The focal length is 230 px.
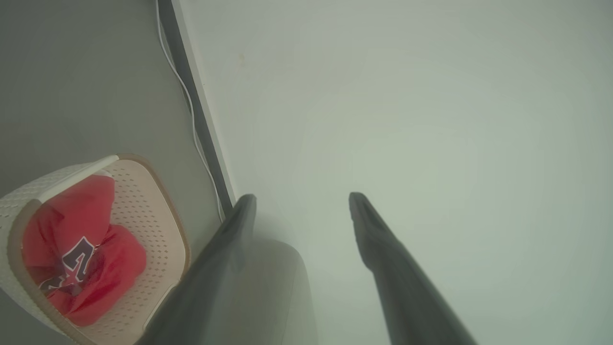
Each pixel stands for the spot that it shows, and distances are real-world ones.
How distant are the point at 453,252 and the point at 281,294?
0.660m

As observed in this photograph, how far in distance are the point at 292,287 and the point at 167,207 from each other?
41.7 centimetres

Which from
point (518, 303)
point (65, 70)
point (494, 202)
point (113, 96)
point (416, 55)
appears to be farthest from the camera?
point (518, 303)

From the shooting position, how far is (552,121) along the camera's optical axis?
61.1cm

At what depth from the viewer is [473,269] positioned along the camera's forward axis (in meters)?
0.887

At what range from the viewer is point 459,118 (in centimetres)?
64.7

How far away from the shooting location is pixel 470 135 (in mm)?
665

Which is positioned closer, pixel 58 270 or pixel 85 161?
pixel 58 270

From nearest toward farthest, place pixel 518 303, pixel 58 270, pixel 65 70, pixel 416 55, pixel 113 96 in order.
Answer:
1. pixel 58 270
2. pixel 65 70
3. pixel 113 96
4. pixel 416 55
5. pixel 518 303

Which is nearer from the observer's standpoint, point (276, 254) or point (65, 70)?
point (65, 70)

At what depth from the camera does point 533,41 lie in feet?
1.746

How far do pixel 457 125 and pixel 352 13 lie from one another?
417mm

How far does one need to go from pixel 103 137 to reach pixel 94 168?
247mm

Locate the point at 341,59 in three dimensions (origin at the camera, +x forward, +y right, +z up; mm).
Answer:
(622, 89, 327)

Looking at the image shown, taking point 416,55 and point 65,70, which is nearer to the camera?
point 65,70

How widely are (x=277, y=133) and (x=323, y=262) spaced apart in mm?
596

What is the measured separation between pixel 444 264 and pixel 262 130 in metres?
0.852

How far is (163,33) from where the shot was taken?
2.072 ft

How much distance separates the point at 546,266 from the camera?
0.817 m

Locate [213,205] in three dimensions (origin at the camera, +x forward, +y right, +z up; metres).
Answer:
(0.888, -0.358, -0.091)

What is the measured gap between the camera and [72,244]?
307 mm

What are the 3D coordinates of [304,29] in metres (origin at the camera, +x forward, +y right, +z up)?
(0.598, -0.009, 0.395)

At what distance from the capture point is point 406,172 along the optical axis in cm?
75.4
